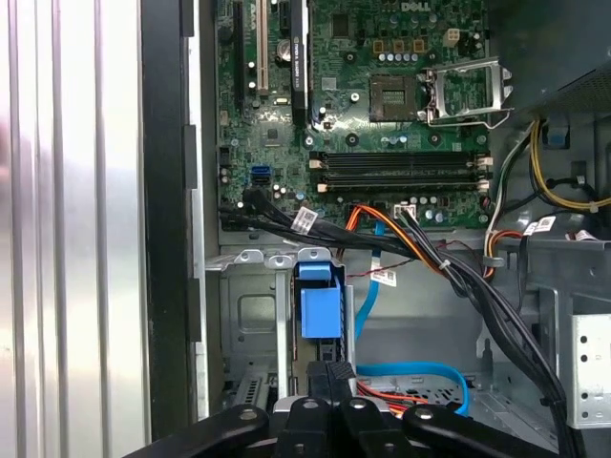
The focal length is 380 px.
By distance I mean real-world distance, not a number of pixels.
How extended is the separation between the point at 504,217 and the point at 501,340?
15.1 cm

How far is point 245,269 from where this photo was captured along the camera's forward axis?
13.97 inches

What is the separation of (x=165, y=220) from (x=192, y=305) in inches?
1.72

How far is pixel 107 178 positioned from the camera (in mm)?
357

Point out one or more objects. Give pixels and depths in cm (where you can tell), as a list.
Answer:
- disk (320,303): 20.0 cm
- metal drive cage (246,316): 35.5 cm
- green motherboard (334,125): 34.1 cm
- blue flat cable (410,370)

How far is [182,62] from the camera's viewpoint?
0.604 ft

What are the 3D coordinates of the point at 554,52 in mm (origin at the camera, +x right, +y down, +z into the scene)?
(177, -128, 265)

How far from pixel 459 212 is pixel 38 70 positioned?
1.369 ft

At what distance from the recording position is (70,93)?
1.170ft

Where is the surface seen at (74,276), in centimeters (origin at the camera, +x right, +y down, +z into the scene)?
(-21.7, 4.1, 35.6)

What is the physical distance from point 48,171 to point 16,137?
4.4 cm

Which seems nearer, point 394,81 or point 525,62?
point 525,62

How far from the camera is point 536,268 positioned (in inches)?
11.02

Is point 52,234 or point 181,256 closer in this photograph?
point 181,256

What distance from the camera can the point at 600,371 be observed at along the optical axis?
0.198m

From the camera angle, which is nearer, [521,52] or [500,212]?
[521,52]

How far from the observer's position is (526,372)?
0.773ft

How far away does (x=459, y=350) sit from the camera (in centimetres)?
36.1
